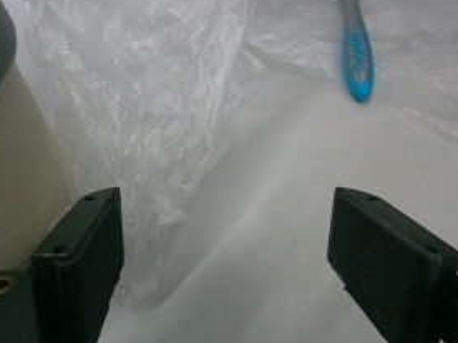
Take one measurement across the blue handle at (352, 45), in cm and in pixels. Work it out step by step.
True span ~ 1.3 cm
Edges: (342, 47), (368, 44)
Span in pixels = sqrt((368 - 342)**2 + (47 - 44)**2) = 26 px
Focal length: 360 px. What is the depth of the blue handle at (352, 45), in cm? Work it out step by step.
Depth = focal length * true span / span in pixels = 360 * 1.3 / 26 = 18.0 cm
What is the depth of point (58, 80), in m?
0.19
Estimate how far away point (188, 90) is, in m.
0.18
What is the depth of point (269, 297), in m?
0.13
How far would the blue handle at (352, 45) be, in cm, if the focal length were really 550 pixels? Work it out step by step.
Depth = focal length * true span / span in pixels = 550 * 1.3 / 26 = 27.5 cm
